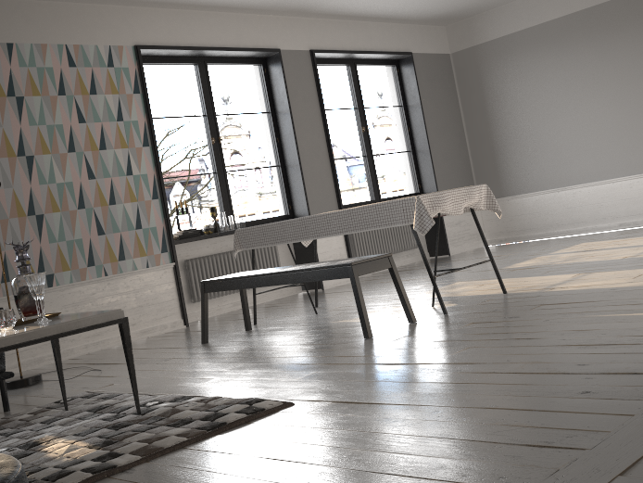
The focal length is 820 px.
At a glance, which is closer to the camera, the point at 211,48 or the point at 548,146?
the point at 211,48

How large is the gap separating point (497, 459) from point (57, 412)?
2666mm

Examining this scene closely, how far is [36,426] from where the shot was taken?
3963 mm

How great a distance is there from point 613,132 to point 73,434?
7.77 m

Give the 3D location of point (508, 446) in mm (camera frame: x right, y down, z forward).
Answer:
(542, 594, 2439)

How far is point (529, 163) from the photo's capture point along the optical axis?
10400 mm

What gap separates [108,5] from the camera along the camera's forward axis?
7.27m

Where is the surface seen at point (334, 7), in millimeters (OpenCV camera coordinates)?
(138, -2561, 8863)

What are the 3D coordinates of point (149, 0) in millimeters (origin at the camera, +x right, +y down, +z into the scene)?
(-1575, -2207, 7365)

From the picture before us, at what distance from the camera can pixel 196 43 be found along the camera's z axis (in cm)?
794

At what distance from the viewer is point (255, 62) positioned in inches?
343

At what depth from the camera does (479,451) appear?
2.43 metres

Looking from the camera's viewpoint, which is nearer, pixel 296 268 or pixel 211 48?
pixel 296 268

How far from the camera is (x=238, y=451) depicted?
2901mm

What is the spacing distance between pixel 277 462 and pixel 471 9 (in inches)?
338

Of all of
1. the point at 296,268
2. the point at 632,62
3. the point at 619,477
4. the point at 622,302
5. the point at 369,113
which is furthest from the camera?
the point at 369,113

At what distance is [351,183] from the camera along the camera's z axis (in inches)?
2173

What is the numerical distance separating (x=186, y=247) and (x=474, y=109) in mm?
4761

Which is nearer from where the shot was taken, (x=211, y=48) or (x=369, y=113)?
(x=211, y=48)

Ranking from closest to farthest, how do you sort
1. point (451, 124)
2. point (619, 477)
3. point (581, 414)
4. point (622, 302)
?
point (619, 477), point (581, 414), point (622, 302), point (451, 124)

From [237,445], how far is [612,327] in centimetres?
193

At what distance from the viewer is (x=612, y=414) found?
2.56 m

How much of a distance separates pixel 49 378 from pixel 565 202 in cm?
676
